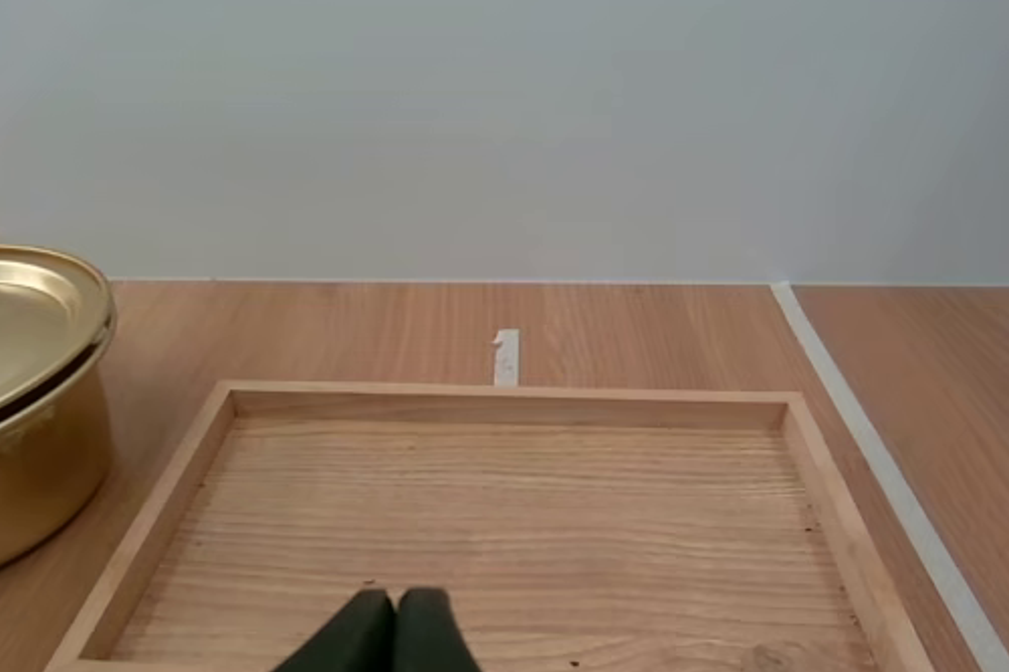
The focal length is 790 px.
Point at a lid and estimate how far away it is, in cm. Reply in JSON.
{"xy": [1, 315], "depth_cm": 30.8}
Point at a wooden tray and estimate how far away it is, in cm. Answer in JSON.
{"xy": [658, 566], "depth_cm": 28.3}
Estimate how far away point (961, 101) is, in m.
0.409
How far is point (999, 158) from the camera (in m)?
0.426
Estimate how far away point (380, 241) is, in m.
0.473
